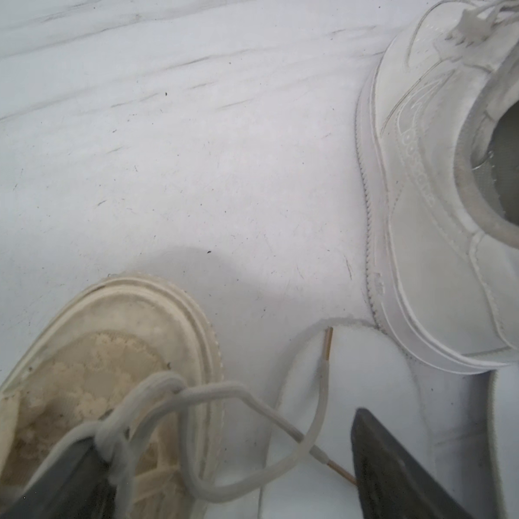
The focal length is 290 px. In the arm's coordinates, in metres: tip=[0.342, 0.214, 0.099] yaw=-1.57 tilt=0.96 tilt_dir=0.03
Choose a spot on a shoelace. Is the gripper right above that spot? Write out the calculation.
Shoelace: pixel (121, 451)
Spot straight below the gripper: (246, 426)
Gap right in the picture ≈ -0.036 m
Gap up in the picture ≈ -0.007 m
Picture right, in the arm's axes = (cos(yaw), sin(yaw)) = (cos(-1.57), sin(-1.57)) = (0.001, -1.000)
Picture up, in the arm's axes = (-sin(yaw), cos(yaw)) = (1.000, 0.001)
Move = gap right × picture right + gap up × picture up = -0.036 × (0.001, -1.000) + (-0.007) × (1.000, 0.001) = (-0.007, 0.036) m
Target = tip + move = (0.342, 0.214) + (-0.007, 0.036) = (0.335, 0.250) m
Distance to move = √((-0.007)² + 0.036²) = 0.037 m
Lined up (within 0.02 m)? 0.037 ≥ 0.02, so no
